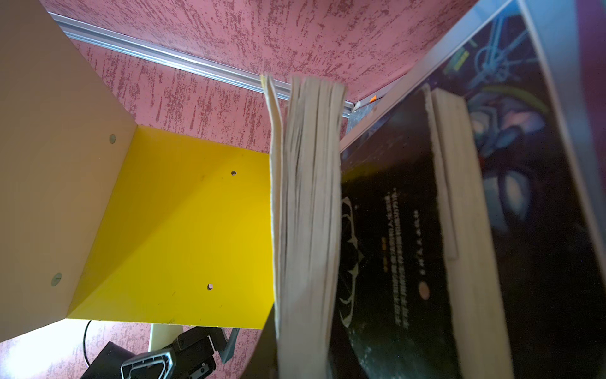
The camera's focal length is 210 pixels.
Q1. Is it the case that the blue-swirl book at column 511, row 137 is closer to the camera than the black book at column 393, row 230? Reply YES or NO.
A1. YES

